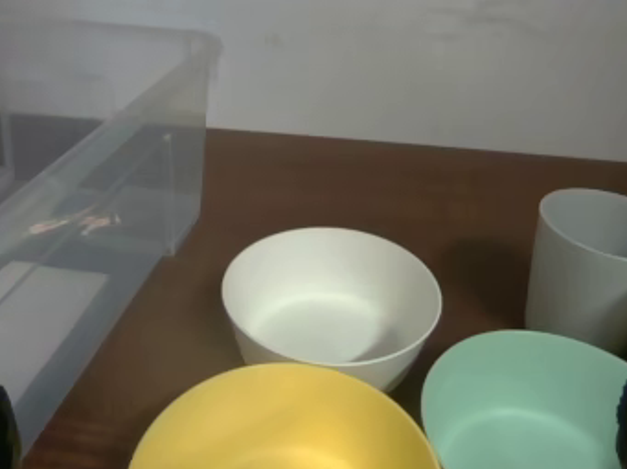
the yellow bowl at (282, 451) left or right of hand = left
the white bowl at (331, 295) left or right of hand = right
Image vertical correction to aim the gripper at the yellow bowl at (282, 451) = down
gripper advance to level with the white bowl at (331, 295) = 249mm
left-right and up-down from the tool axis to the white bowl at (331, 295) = 16mm right, 142mm down
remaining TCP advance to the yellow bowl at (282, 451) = 133mm
